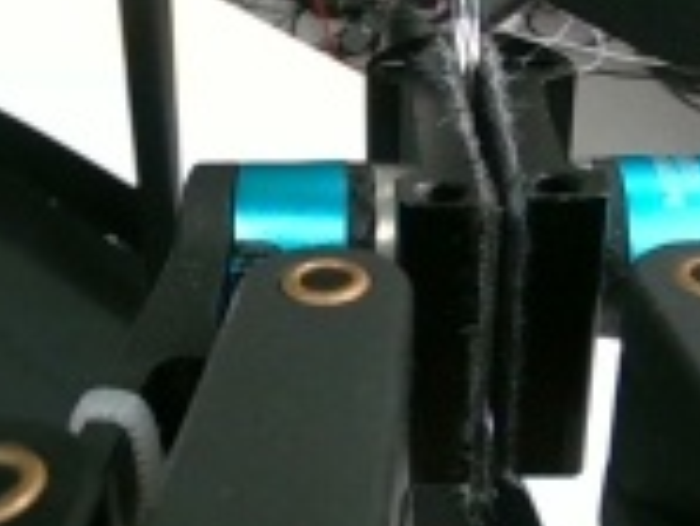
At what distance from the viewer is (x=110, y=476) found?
62 millimetres

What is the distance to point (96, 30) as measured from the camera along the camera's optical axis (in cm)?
38.8

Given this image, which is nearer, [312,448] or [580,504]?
[312,448]

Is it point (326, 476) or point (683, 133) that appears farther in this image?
point (683, 133)

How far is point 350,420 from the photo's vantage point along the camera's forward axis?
2.47 inches

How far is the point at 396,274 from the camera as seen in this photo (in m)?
0.08

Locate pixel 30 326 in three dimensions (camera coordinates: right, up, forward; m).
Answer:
(-0.090, -0.017, 0.295)

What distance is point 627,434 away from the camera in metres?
0.08

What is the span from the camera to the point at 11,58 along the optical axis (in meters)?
0.37

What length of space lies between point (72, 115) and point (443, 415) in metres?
0.29

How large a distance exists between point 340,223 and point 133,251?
0.750 feet

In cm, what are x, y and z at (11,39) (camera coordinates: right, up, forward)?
(-12.6, 8.4, 38.1)

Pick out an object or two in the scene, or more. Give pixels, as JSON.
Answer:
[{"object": "thin metal ring", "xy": [462, 11]}]

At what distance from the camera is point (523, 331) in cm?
9.5

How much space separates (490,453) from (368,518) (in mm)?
47

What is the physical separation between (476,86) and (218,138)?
27.1cm

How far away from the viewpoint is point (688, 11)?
0.484 ft
